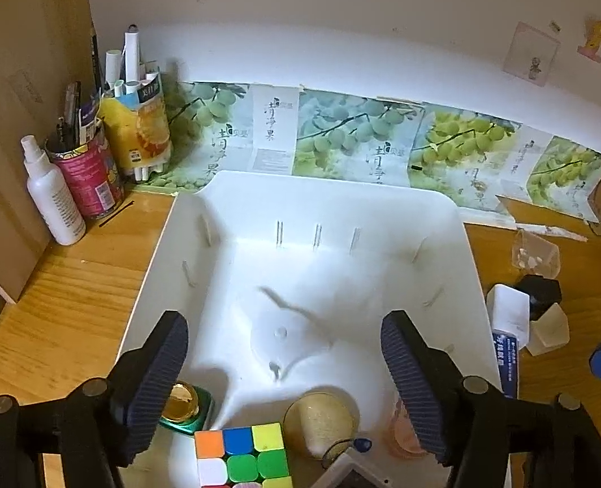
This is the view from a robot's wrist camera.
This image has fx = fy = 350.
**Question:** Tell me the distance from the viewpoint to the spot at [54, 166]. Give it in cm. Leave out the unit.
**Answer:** 27.9

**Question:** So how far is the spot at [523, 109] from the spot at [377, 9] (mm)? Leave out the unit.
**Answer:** 235

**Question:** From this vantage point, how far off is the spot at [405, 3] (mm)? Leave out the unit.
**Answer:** 296

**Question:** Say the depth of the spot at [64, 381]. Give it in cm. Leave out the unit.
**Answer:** 23.8

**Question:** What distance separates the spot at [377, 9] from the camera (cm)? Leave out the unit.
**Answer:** 30.6

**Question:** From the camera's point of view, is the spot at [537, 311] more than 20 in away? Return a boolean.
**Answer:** False

